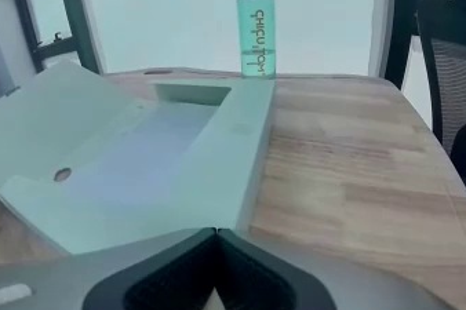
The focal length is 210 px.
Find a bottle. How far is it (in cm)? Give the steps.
Location: (254, 33)
Edges: (237, 16), (275, 16)
Span in pixels = 275 - 237 = 38 px
True span ≈ 7.2 cm
Distance = focal length · true span / span in pixels = 210 · 7.2 / 38 = 39.8 cm
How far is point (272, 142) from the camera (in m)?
0.28
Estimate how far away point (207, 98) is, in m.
0.35
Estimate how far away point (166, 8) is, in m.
0.92
